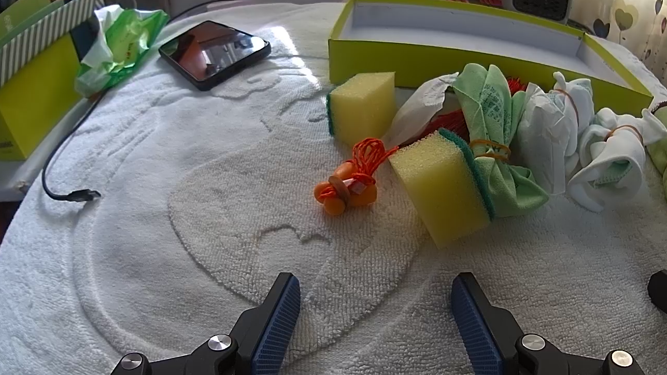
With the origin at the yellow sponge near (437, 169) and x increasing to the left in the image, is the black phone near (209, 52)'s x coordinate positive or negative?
positive
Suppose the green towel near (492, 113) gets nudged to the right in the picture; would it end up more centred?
no
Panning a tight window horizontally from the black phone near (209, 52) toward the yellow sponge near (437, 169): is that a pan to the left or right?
right
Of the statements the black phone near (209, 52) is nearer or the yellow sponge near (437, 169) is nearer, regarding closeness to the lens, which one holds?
the yellow sponge is nearer
